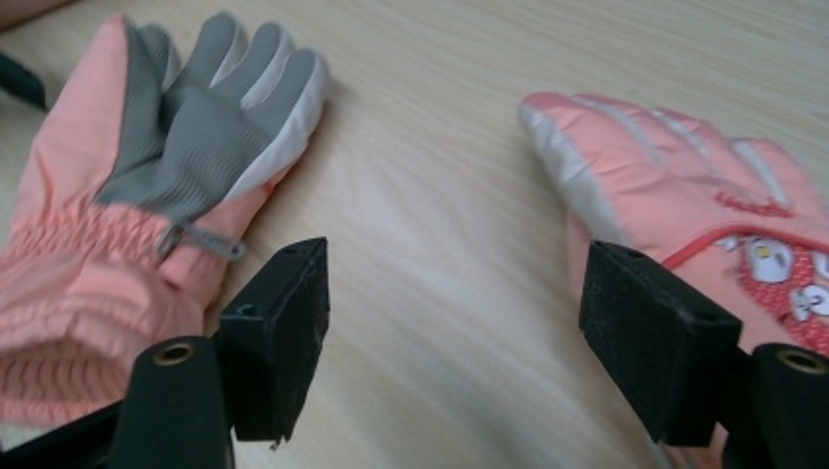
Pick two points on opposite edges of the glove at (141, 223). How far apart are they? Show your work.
Physical size ≈ 9.0 cm
Endpoints: (29, 161), (224, 269)
Size in the image = sqrt((224 - 29)^2 + (269 - 161)^2) = 223 px
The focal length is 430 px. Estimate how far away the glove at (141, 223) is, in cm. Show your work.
Distance from the camera = focal length * physical size / size in the image = 430 * 9.0 / 223 = 17.4 cm
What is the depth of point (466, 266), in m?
0.18
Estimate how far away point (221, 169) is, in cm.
17.8
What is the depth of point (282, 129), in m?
0.20
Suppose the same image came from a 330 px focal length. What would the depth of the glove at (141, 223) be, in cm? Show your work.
Distance from the camera = focal length * physical size / size in the image = 330 * 9.0 / 223 = 13.3 cm
